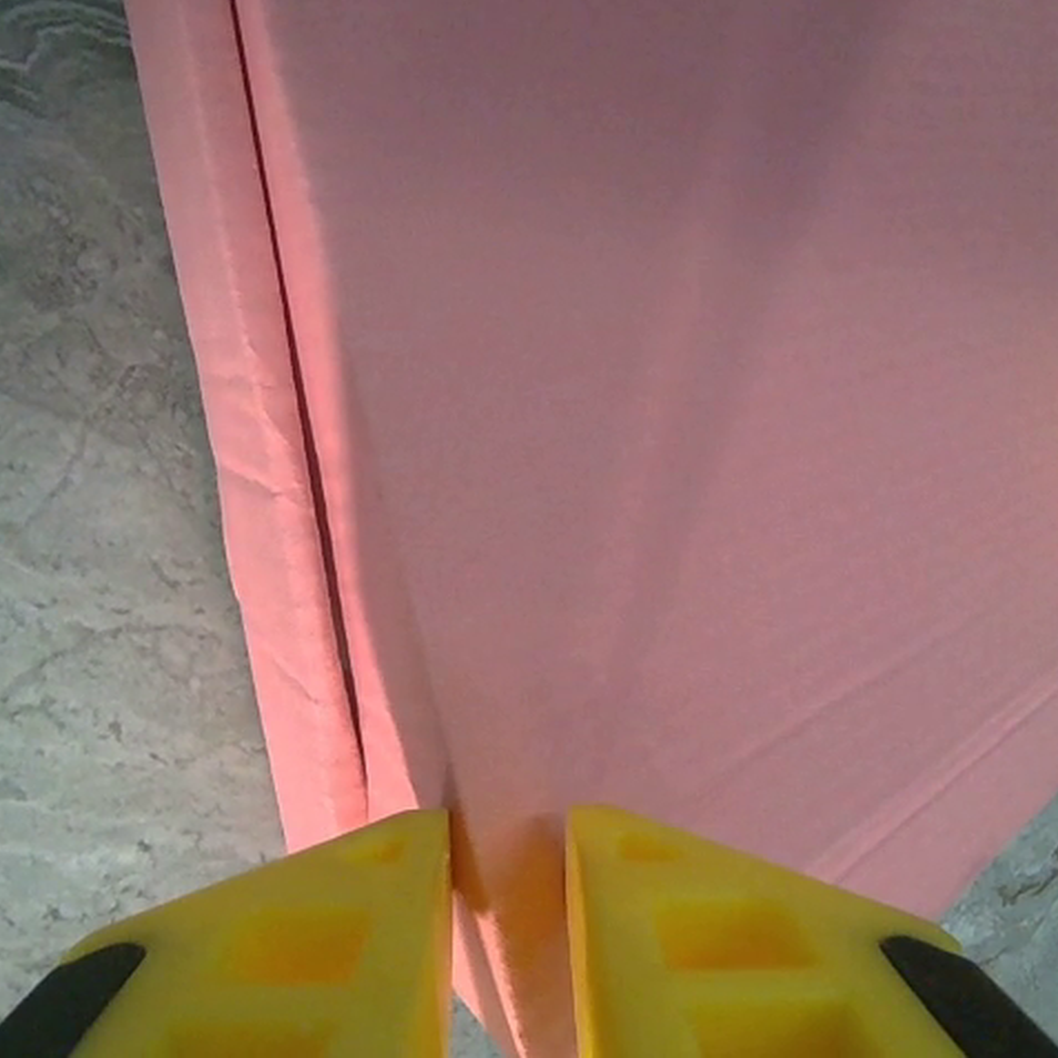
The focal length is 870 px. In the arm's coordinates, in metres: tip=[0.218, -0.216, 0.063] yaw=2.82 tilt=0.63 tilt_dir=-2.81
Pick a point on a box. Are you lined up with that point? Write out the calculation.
Box: at (706, 393)
Spot straight below the gripper: (489, 840)
Error right in the picture ≈ 0.037 m
Error up in the picture ≈ 0.050 m
Picture right, in the arm's axes = (cos(yaw), sin(yaw)) = (cos(2.82), sin(2.82)) = (-0.949, 0.316)
Picture up, in the arm's axes = (-sin(yaw), cos(yaw)) = (-0.316, -0.949)
Move = error right × picture right + error up × picture up = 0.037 × (-0.949, 0.316) + 0.050 × (-0.316, -0.949) = (-0.051, -0.036) m
Target = tip + move = (0.218, -0.216) + (-0.051, -0.036) = (0.167, -0.252) m
Distance to move = √((-0.051)² + (-0.036)²) = 0.062 m
Lined up (within 0.02 m)? 0.062 ≥ 0.02, so no
